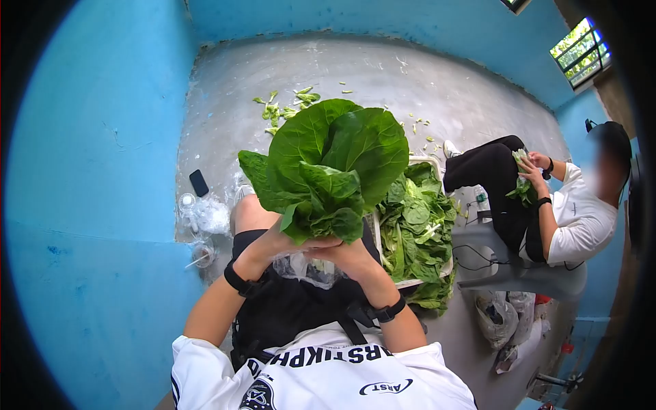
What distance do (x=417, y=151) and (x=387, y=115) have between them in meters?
1.127

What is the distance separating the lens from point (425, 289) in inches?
35.52

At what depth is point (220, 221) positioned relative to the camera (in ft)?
2.774

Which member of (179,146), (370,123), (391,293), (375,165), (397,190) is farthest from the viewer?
(179,146)

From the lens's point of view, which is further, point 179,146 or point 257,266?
point 179,146

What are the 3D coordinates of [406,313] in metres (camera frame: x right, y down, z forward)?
(0.151, 0.200, 0.333)

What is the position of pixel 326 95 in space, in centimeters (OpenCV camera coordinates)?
(0.4, -66.6, 114.8)

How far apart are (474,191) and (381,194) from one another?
4.425ft

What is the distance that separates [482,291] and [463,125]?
120.8 centimetres

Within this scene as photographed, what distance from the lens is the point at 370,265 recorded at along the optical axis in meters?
0.326

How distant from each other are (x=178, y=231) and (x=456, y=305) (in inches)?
61.89

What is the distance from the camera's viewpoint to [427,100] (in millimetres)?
1275

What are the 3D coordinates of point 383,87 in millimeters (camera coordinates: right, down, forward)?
(398, -815, 1240)

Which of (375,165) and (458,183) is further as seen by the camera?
(458,183)

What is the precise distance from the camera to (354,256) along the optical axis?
1.030ft

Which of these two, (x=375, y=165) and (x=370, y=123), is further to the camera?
(x=375, y=165)

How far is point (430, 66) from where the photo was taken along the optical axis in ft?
4.573

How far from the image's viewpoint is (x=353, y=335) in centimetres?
37.5

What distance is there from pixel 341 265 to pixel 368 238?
20.0 cm

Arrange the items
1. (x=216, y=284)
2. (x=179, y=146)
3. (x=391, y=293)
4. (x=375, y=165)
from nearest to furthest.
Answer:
(x=375, y=165), (x=216, y=284), (x=391, y=293), (x=179, y=146)

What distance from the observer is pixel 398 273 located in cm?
75.6

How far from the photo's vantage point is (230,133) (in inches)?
41.09

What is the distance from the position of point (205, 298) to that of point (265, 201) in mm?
192
